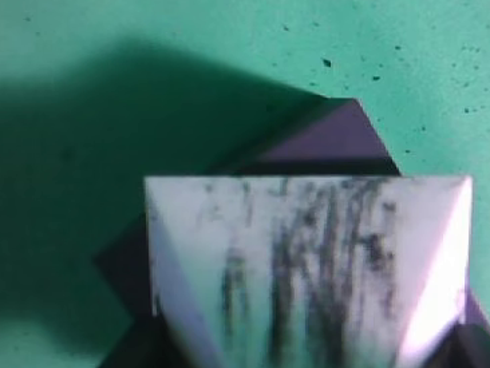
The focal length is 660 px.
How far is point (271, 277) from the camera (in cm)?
10.1
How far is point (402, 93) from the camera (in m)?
0.19
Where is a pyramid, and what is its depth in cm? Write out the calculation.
Position in the image: (311, 292)
Opposite edges: (178, 349), (443, 349)
Size in pixels = 443 - 178 = 265 px
Actual size: about 4.2 cm
Depth = focal length * actual size / size in pixels = 660 * 4.2 / 265 = 10.5 cm
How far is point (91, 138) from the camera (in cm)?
18.4
